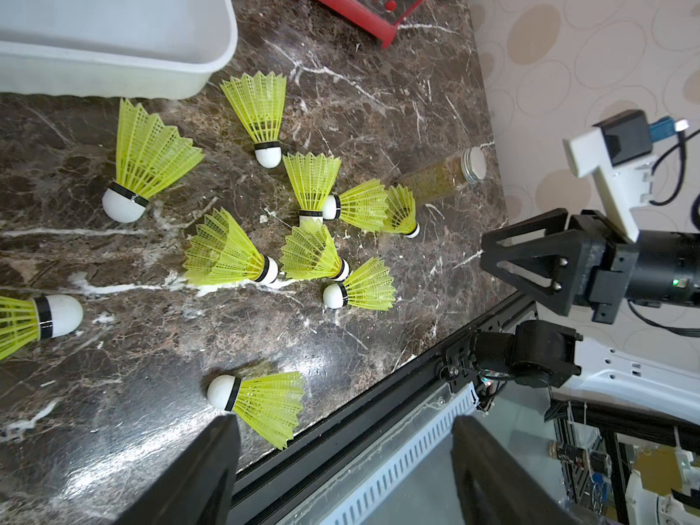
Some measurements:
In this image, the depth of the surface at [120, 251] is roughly 9 inches.
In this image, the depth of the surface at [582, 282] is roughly 10 inches.
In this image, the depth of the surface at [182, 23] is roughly 11 inches.
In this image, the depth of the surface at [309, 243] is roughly 12 inches.
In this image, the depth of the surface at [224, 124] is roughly 12 inches.
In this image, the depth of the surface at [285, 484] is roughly 12 inches.
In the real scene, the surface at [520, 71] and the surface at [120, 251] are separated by 33 inches, point to point.
